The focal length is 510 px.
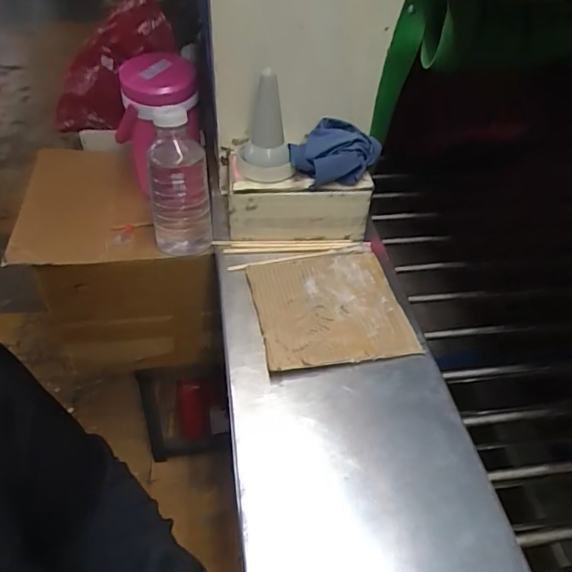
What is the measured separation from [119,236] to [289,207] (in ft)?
1.051

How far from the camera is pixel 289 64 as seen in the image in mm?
954

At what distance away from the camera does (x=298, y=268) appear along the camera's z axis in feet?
2.207

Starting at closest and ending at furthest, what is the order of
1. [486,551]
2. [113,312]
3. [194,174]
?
[486,551] → [194,174] → [113,312]

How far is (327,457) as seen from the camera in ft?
1.614

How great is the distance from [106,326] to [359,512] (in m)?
0.614

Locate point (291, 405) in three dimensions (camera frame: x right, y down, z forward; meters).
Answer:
(0.006, 0.124, 0.535)

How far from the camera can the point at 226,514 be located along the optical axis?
1145mm

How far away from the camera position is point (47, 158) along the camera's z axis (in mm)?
954

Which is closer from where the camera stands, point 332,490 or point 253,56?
point 332,490

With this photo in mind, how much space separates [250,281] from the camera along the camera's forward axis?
2.144 feet

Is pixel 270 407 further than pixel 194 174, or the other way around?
pixel 194 174

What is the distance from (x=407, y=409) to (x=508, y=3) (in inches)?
19.45

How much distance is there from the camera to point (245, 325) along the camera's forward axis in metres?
0.612

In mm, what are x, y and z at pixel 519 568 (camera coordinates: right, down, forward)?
(196, 237, 432)

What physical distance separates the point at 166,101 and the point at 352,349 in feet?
1.544

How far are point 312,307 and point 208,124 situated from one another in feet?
2.110

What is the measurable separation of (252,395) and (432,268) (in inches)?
15.03

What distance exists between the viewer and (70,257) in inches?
31.70

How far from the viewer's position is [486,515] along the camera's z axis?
46.4 centimetres

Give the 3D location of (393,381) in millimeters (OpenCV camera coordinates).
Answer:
(119, 105, 565)

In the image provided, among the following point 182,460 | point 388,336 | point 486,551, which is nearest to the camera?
point 486,551
